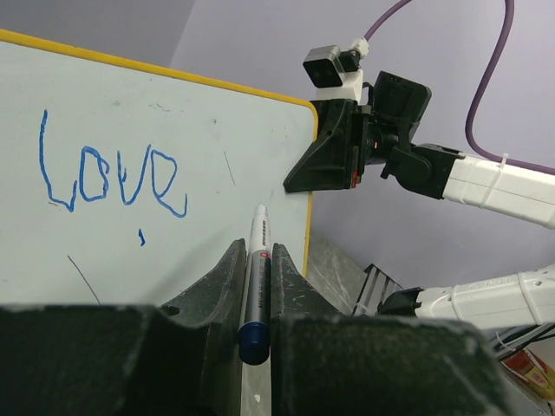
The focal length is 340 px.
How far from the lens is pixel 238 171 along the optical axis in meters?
0.308

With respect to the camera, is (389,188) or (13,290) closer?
(13,290)

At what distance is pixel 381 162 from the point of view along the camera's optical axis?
0.466 m

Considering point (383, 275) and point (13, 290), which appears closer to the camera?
point (13, 290)

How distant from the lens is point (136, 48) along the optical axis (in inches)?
29.85

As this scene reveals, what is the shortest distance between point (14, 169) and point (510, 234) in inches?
30.74

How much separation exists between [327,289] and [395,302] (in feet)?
0.560

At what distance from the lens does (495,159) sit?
0.396 m

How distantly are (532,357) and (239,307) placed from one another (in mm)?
947

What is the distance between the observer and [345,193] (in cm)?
78.6

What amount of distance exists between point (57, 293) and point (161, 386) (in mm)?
211

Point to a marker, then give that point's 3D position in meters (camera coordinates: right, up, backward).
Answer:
(254, 276), at (-0.008, -0.024, -0.122)

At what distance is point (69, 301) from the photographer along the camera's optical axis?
0.221 m

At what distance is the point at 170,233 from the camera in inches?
10.54

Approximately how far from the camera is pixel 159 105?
0.810ft

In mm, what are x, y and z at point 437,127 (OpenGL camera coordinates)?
(316, 161, -661)

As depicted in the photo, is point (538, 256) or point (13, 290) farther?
point (538, 256)

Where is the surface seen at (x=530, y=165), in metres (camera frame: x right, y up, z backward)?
(0.287, 0.050, -0.380)
